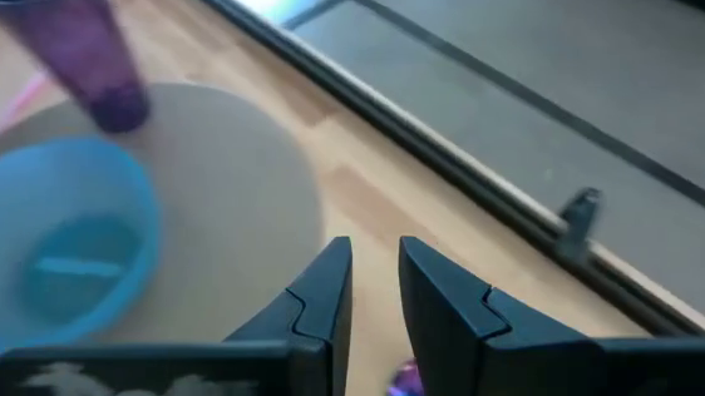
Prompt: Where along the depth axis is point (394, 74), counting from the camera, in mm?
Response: 1688 millimetres

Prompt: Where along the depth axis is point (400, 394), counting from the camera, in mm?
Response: 288 millimetres

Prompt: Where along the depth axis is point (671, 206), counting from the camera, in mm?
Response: 1345 millimetres

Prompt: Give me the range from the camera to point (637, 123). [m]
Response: 1.540 metres

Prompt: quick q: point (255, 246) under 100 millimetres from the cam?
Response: No

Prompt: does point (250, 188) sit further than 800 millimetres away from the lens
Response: No

